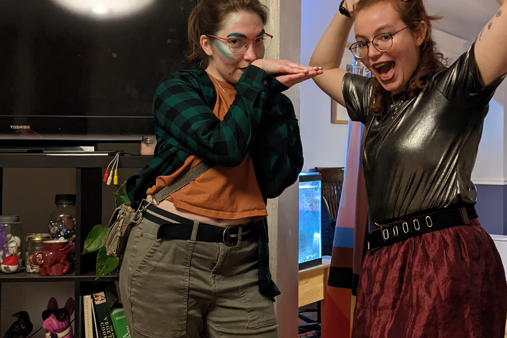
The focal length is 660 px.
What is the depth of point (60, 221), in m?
2.23
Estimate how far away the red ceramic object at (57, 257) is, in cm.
213.9
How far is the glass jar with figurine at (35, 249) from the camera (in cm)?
216.8
